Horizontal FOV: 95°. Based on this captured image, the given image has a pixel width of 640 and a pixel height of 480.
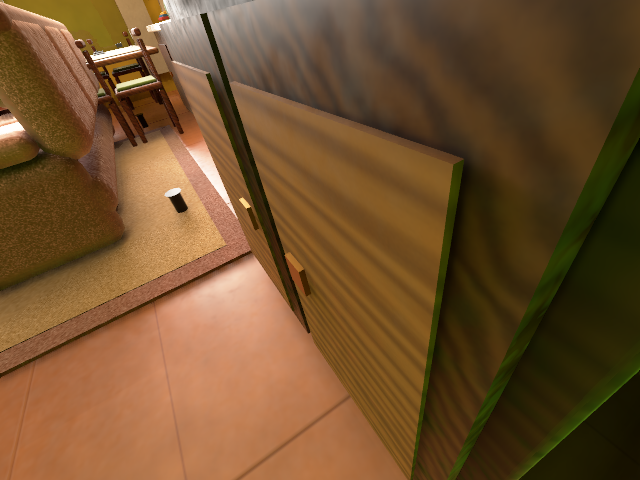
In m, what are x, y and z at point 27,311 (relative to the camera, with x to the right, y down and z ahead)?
(-1.311, 0.320, 1.323)

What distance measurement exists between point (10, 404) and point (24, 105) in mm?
1148

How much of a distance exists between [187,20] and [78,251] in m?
1.52

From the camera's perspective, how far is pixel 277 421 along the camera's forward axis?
0.83 m

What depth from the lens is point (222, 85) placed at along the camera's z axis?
0.50m

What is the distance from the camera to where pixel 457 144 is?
0.512ft

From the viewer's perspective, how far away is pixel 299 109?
267 millimetres

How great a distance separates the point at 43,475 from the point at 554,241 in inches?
51.08

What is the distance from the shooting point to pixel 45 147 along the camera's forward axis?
52.27 inches

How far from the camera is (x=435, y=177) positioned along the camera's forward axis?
162 mm

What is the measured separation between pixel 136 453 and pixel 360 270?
94.9 cm

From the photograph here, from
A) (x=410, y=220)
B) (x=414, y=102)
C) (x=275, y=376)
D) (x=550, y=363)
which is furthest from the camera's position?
(x=275, y=376)

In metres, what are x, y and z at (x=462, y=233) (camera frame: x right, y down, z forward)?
(0.088, -0.004, 0.182)

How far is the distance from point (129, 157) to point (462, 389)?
322.4cm

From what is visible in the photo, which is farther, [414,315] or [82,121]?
[82,121]

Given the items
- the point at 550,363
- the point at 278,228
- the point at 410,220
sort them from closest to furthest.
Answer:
1. the point at 410,220
2. the point at 550,363
3. the point at 278,228

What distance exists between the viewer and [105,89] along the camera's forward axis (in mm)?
2653

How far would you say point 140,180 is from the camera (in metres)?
2.26

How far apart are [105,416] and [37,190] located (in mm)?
1058

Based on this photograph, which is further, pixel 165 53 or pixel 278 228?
pixel 165 53

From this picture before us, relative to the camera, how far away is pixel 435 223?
179 mm

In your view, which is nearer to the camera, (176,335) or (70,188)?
(176,335)

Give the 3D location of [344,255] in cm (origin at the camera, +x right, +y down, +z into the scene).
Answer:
(2.8, 1.8, 33.4)
